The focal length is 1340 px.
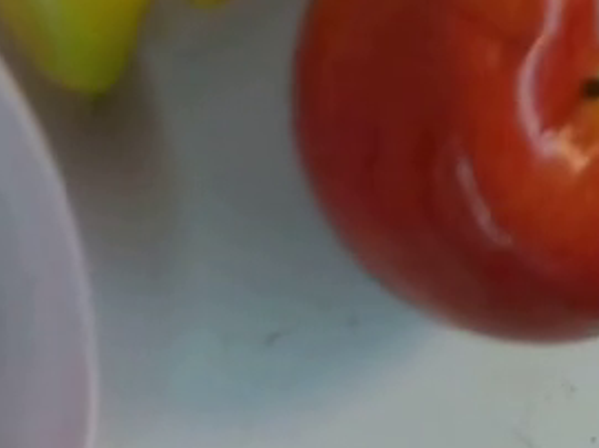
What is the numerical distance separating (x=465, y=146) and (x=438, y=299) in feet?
0.090

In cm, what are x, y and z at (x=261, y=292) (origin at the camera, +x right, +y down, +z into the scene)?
(-0.7, 1.3, 25.2)

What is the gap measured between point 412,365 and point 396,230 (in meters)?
0.070

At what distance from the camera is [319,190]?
208 mm

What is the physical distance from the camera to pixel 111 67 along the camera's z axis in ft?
0.728

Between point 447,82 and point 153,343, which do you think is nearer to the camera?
point 447,82

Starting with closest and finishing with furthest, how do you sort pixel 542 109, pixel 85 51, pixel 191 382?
pixel 542 109, pixel 85 51, pixel 191 382

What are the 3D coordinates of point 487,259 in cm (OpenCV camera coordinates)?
(2.6, 0.5, 18.8)

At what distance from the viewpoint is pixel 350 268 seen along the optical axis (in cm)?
25.6

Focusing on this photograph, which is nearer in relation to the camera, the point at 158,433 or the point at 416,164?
the point at 416,164

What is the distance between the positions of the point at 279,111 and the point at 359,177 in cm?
5.8

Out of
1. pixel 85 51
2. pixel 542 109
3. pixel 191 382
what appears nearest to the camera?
pixel 542 109

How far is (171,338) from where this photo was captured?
248 millimetres

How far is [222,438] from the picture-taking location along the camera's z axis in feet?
0.823

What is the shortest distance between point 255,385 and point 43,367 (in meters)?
0.041

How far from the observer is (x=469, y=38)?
18.3 centimetres

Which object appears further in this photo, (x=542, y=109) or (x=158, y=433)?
(x=158, y=433)

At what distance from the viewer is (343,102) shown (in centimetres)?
19.6

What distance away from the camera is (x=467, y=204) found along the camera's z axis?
0.186 meters

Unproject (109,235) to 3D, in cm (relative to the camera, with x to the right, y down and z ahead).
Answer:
(-3.5, 0.2, 24.4)

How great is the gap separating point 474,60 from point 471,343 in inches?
3.63

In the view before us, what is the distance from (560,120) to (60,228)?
0.307 ft

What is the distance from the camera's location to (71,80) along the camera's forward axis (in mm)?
221
